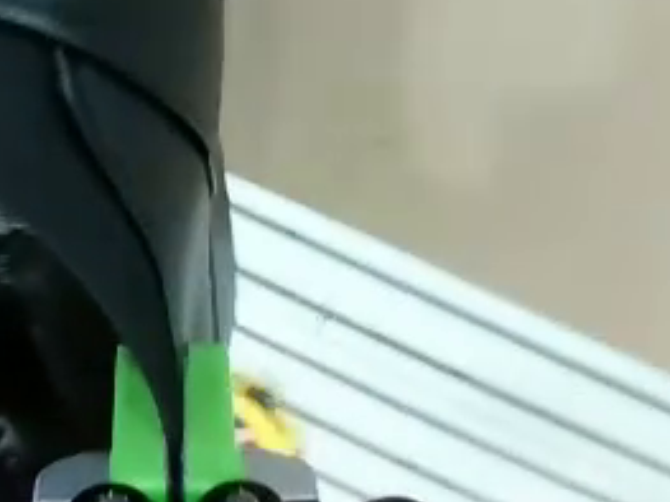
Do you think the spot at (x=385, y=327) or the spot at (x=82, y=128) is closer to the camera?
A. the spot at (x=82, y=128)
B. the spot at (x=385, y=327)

A

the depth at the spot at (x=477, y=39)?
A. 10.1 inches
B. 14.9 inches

A

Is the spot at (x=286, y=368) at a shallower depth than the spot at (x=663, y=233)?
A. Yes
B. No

B

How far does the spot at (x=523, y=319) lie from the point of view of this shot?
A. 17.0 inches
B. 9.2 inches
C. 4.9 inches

A

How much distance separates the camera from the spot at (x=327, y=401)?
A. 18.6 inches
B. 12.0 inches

A

